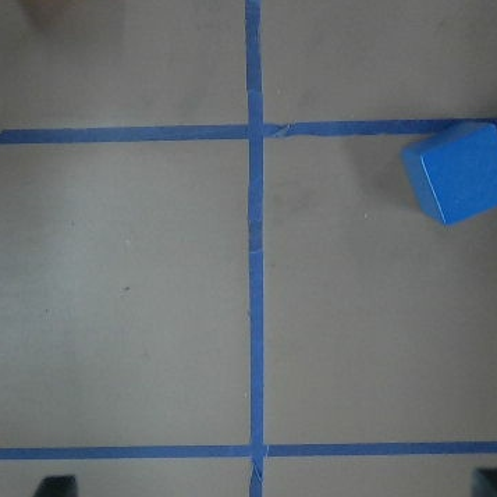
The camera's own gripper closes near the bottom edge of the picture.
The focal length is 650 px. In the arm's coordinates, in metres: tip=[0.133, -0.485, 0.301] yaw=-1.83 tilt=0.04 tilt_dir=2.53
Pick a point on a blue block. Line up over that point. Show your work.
Blue block: at (457, 169)
Going straight down, the gripper lands at: (245, 272)
Offset right in the picture ≈ 0.130 m
Offset up in the picture ≈ 0.072 m
Picture right, in the arm's axes = (cos(yaw), sin(yaw)) = (cos(-1.83), sin(-1.83)) = (-0.256, -0.967)
Picture up, in the arm's axes = (-sin(yaw), cos(yaw)) = (0.967, -0.256)
Move = offset right · picture right + offset up · picture up = 0.130 · (-0.256, -0.967) + 0.072 · (0.967, -0.256) = (0.036, -0.144) m
Target = tip + move = (0.133, -0.485) + (0.036, -0.144) = (0.169, -0.629) m
Distance to move = √(0.036² + (-0.144)²) = 0.148 m
Already lined up (within 0.02 m)? 0.148 ≥ 0.02, so no
